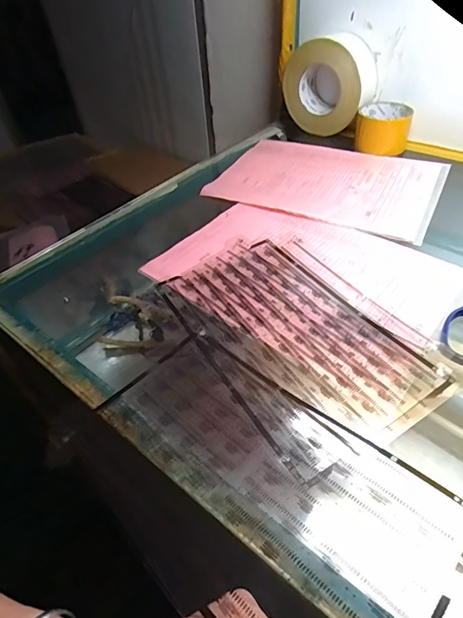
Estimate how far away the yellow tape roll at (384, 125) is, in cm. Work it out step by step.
Edges: (355, 128), (410, 128)
Physical span ~ 8.7 cm
Span in pixels = 410 - 355 = 55 px
Focal length ~ 390 px
Depth = focal length * physical span / span in pixels = 390 * 8.7 / 55 = 61.7 cm
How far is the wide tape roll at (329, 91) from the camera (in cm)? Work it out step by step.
Edges: (328, 36), (328, 137)
Physical span ~ 16.7 cm
Span in pixels = 137 - 36 = 101 px
Depth = focal length * physical span / span in pixels = 390 * 16.7 / 101 = 64.5 cm
